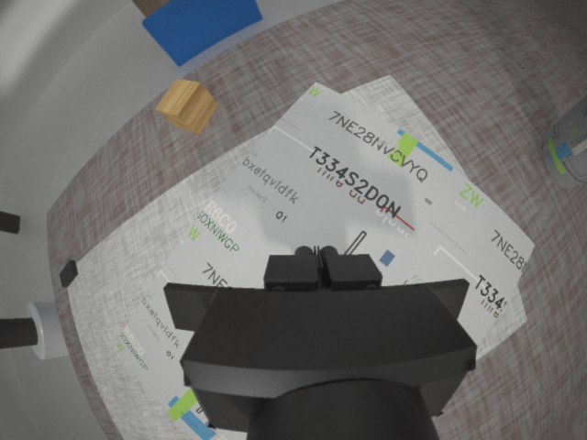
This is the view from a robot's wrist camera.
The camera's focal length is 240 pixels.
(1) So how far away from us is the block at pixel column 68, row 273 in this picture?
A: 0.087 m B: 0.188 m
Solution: B
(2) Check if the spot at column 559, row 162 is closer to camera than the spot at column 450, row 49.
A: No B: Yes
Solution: B
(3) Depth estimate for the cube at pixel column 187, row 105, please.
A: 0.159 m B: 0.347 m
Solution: A
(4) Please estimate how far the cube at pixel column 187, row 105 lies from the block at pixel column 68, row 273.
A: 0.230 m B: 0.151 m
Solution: A
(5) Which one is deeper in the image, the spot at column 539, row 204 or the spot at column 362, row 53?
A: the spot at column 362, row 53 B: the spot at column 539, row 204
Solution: A
